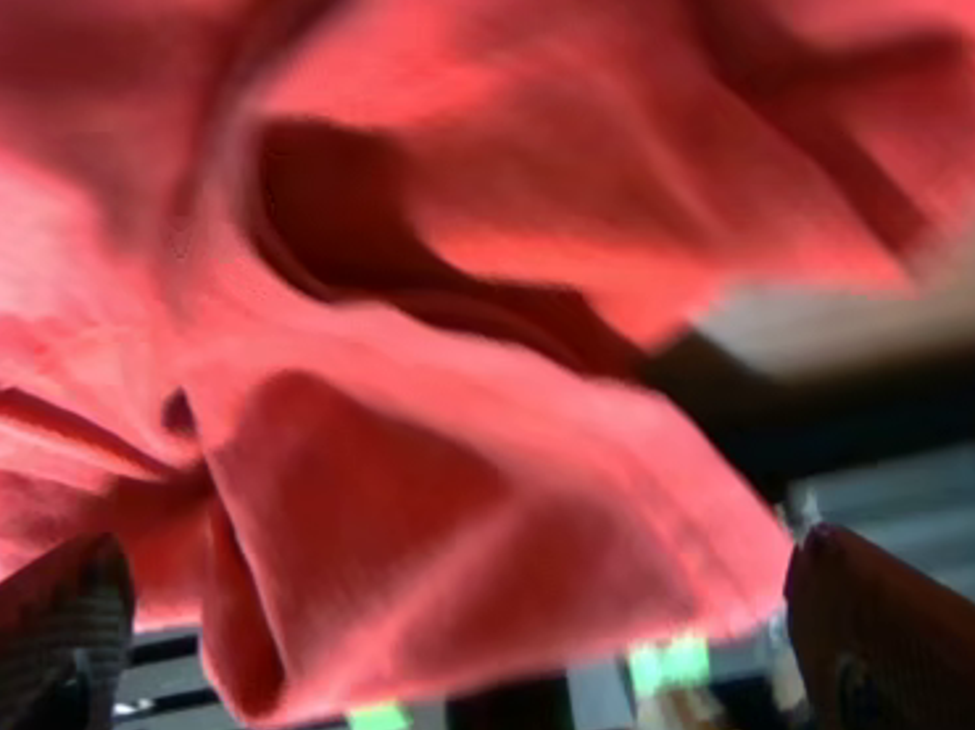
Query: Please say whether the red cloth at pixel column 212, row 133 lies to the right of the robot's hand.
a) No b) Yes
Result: a) No
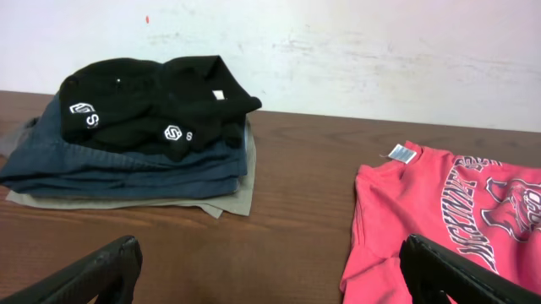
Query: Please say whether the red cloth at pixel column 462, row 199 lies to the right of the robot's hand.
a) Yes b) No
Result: a) Yes
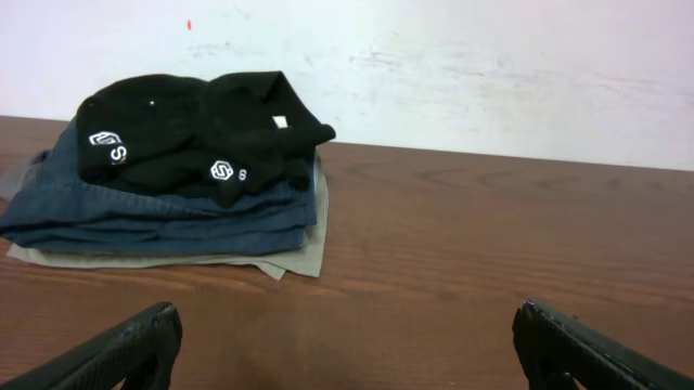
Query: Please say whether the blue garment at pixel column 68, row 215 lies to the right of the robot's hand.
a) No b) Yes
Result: a) No
